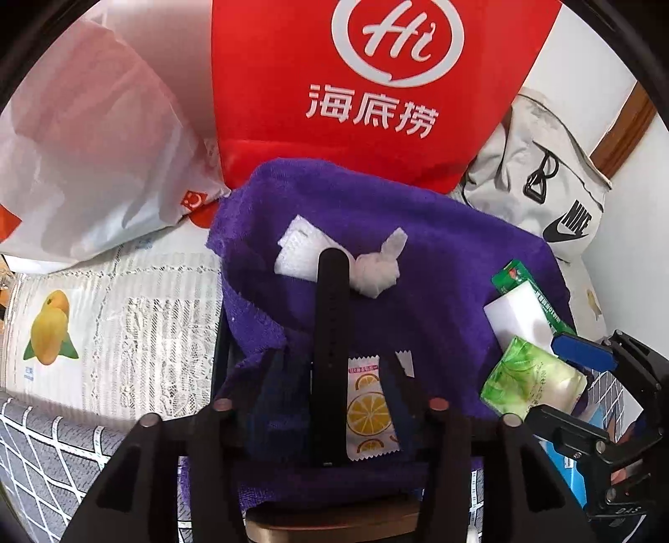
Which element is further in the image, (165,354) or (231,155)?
(231,155)

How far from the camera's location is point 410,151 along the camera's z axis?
181 millimetres

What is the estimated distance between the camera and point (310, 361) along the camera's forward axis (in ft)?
0.45

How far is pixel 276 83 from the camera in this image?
0.403ft

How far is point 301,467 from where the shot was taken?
0.350 ft

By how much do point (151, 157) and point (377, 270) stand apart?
0.17m

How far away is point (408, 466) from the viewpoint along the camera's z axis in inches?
4.48

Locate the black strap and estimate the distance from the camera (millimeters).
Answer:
(333, 334), 142 millimeters

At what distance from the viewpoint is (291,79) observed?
0.396 feet

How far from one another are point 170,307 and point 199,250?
0.05 m

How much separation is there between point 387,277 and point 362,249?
1.48 inches

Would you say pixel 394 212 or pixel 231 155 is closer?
pixel 231 155

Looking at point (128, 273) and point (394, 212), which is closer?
point (128, 273)

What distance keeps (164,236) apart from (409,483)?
0.23 metres

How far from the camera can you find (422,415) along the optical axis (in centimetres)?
7.3

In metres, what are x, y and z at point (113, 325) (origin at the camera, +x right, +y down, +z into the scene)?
(-0.152, 0.025, 0.132)

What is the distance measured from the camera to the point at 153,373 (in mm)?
129

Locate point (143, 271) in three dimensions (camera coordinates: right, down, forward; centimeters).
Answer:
(-13.9, -1.4, 15.4)
